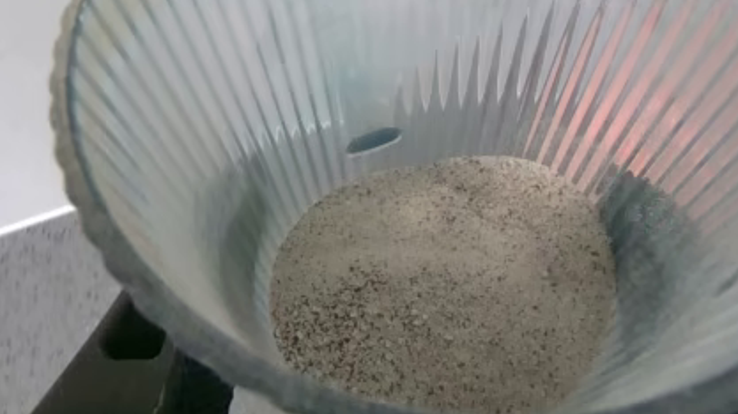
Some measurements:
Depth comparison of the spot at pixel (105, 384) and the spot at pixel (0, 409): the farther is the spot at pixel (0, 409).
The range from the camera to the spot at pixel (27, 114) is 0.316 m.
The spot at pixel (16, 306) lies at roughly 0.366 m from the camera.
The straight-line distance between the spot at pixel (16, 306) and the spot at pixel (105, 384) is 0.351 m.
